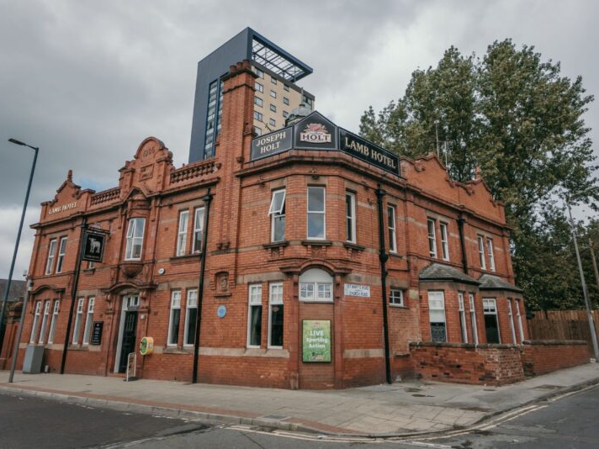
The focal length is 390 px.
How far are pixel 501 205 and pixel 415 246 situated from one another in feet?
35.4

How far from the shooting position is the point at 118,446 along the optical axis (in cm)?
655

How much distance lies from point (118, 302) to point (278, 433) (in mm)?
13310

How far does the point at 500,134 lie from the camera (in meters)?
26.4

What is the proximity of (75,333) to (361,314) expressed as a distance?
593 inches

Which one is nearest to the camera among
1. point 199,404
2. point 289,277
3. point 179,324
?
point 199,404

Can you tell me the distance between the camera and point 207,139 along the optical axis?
6928 centimetres

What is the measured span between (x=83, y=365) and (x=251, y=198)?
1176 centimetres

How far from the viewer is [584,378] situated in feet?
46.0

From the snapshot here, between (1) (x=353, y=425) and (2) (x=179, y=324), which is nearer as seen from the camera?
(1) (x=353, y=425)

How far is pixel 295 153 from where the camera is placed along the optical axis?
1422 cm

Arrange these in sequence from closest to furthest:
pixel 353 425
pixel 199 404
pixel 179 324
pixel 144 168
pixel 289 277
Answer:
1. pixel 353 425
2. pixel 199 404
3. pixel 289 277
4. pixel 179 324
5. pixel 144 168

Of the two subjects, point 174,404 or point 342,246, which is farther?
point 342,246

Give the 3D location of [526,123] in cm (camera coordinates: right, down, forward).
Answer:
(1426, -638, 2423)

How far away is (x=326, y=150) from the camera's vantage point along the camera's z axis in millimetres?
14386

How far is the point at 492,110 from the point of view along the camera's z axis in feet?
86.0

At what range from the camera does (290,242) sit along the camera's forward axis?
43.9 ft

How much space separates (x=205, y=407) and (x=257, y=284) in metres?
5.19

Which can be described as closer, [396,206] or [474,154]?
[396,206]

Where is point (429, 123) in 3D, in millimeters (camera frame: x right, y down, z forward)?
(9539, -7443, 28359)

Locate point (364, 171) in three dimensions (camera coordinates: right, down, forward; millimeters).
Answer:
(2519, -2033, 14952)

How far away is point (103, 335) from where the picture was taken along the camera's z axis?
18.0 metres

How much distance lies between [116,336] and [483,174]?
22.9m
